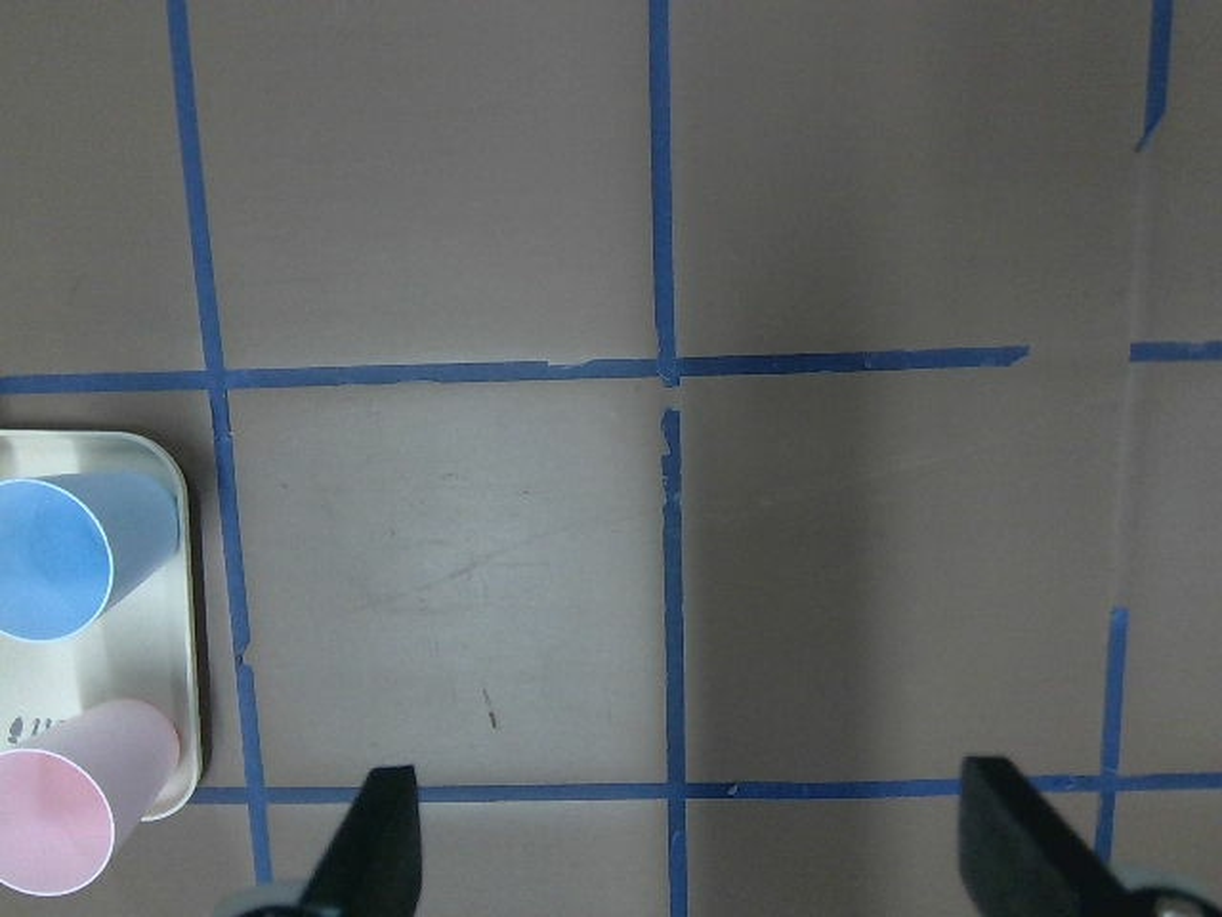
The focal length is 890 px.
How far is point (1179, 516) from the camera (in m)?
0.47
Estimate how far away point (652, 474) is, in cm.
47.3
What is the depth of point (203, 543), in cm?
48.6
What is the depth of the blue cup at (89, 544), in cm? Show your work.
True size ≈ 7.1 cm
Edge pixels: (89, 474), (89, 625)
Apparent size = 625 - 474 = 151 px
Distance = focal length · true size / apparent size = 890 · 7.1 / 151 = 41.8 cm
